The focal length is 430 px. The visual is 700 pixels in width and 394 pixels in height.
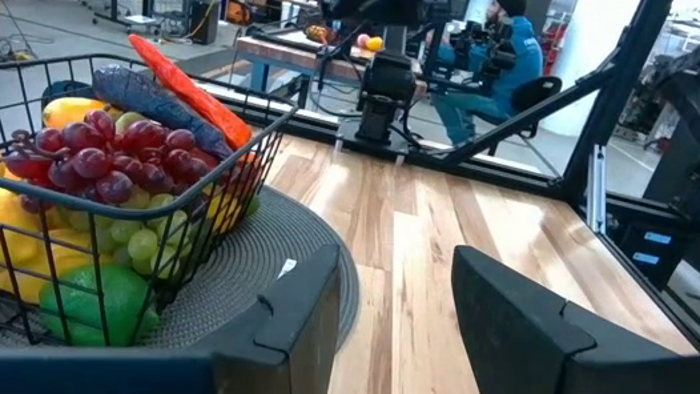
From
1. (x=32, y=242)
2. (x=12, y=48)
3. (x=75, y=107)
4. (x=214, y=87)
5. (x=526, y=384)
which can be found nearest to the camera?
(x=526, y=384)

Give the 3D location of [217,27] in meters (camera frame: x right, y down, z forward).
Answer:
(-1.473, -1.893, 4.817)

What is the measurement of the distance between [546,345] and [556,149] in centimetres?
416.0

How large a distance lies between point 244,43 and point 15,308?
1.591 meters

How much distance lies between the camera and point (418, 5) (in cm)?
49.8

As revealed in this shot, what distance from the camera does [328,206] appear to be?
534 millimetres

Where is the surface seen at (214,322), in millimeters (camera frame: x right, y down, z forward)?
(-99, 92, 319)

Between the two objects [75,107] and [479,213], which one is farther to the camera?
[479,213]

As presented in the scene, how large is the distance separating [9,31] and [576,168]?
4.720 m

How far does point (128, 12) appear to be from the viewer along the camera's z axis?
5092mm

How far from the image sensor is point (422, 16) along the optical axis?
19.87 inches

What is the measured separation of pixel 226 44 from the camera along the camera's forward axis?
4904 millimetres

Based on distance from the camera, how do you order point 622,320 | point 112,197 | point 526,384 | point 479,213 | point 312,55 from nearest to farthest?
1. point 526,384
2. point 112,197
3. point 622,320
4. point 479,213
5. point 312,55

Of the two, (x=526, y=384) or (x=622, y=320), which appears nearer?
(x=526, y=384)

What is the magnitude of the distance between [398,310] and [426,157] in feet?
1.347

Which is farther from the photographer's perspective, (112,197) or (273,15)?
(273,15)

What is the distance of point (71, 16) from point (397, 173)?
5504 millimetres

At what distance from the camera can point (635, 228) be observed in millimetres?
751

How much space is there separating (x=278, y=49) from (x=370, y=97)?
1.115 metres

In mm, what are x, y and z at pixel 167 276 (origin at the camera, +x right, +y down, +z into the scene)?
(-120, 52, 288)

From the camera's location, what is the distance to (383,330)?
35.3cm

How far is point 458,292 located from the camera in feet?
0.327

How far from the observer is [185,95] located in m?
0.405
